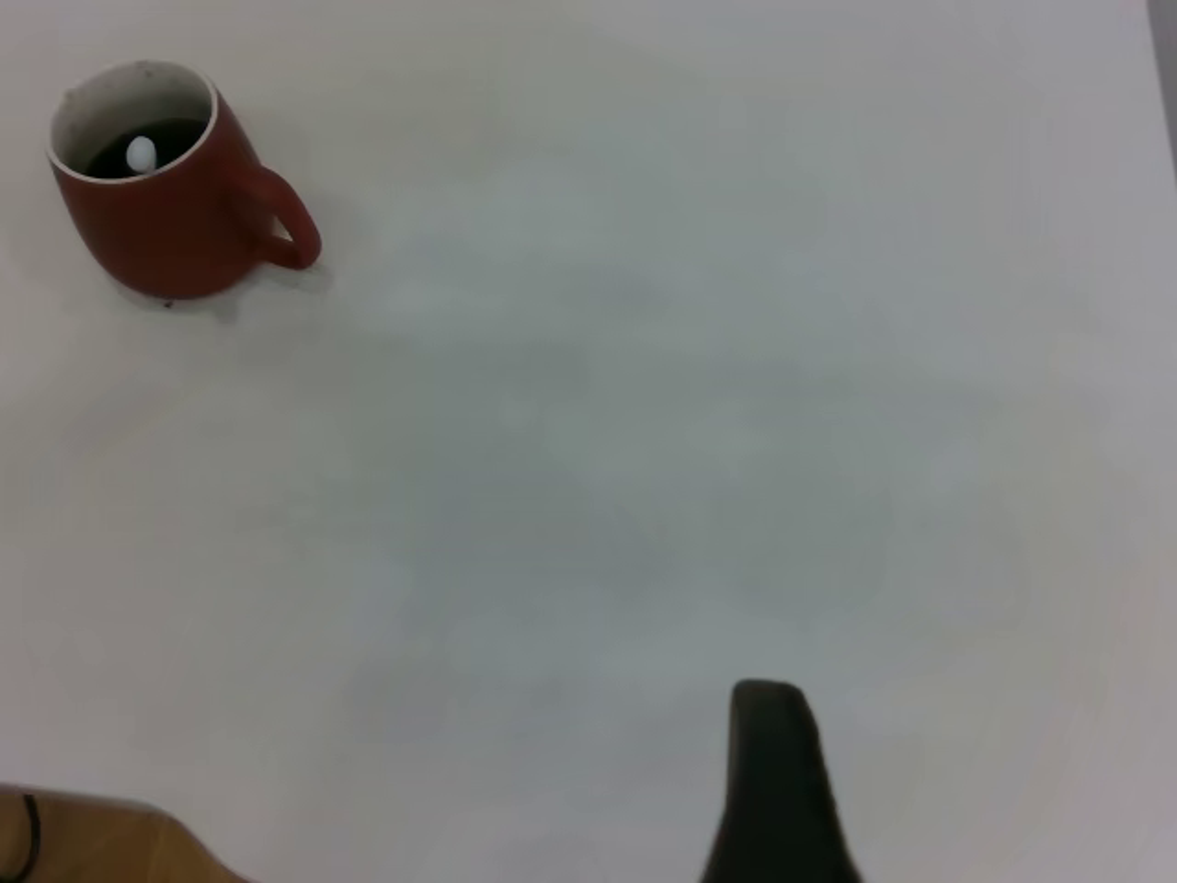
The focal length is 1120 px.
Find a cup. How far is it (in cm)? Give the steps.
Pixel: (168, 205)
Edges: (91, 253), (245, 136)
Span in pixels = sqrt((245 - 91)^2 + (253 - 136)^2) = 193 px
Actual span ≈ 9.8 cm
Distance from the camera = focal length * actual span / span in pixels = 1120 * 9.8 / 193 = 56.9 cm
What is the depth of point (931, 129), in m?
0.62
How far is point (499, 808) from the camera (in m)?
0.45
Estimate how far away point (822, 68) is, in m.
0.65
